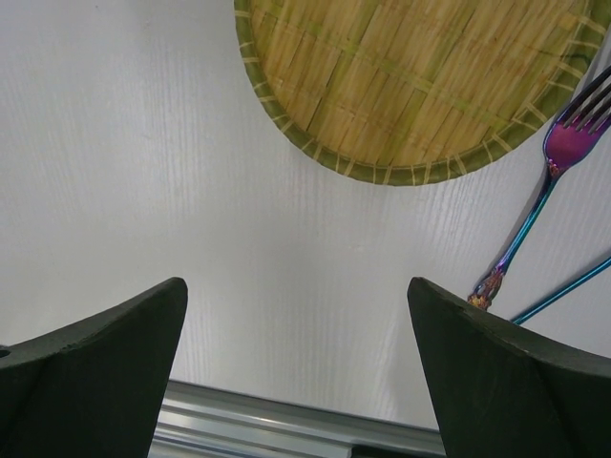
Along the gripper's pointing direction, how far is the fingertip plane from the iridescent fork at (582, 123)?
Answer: 97 mm
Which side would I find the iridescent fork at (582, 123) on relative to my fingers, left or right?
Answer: right
